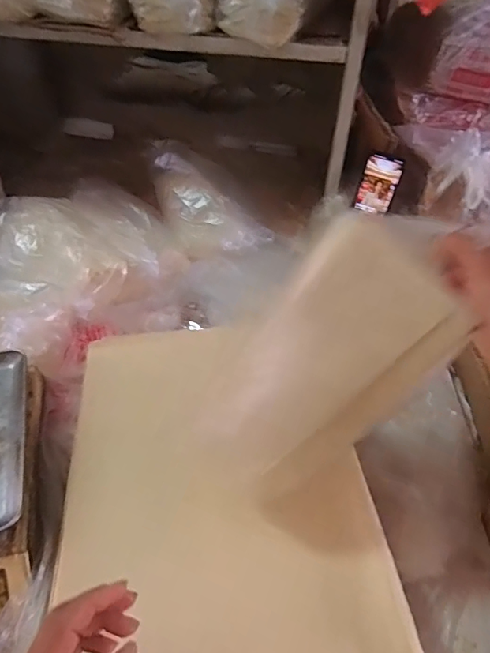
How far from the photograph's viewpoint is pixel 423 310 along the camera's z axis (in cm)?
32.7

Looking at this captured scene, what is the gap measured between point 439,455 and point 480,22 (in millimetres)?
936

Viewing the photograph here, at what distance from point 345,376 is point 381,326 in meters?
0.051

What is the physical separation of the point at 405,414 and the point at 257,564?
0.301 metres

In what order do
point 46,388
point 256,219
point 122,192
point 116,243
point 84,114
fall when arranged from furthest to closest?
point 84,114 > point 122,192 > point 256,219 > point 116,243 > point 46,388

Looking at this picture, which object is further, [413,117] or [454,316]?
[413,117]

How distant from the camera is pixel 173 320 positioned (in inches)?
31.26

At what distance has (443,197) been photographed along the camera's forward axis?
31.48 inches

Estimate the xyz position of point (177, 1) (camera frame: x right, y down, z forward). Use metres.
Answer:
(-0.102, -0.493, 0.667)

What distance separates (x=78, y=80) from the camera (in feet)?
3.683

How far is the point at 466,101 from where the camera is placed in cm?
101.8

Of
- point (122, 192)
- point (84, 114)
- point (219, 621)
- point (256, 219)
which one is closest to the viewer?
point (219, 621)

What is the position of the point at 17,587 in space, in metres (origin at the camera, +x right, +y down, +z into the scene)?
(-0.213, 0.243, 0.449)

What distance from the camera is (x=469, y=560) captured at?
1.705 ft

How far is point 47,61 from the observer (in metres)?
1.079

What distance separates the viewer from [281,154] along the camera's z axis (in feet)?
4.120

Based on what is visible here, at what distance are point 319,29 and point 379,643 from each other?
34.58 inches

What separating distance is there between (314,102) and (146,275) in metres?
0.719

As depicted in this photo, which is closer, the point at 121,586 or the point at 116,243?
the point at 121,586

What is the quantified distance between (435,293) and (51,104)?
1157mm

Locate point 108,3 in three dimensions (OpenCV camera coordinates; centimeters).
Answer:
(-21.0, -49.8, 68.1)

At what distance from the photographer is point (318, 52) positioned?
72.3 centimetres

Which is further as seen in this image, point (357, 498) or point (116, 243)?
point (116, 243)
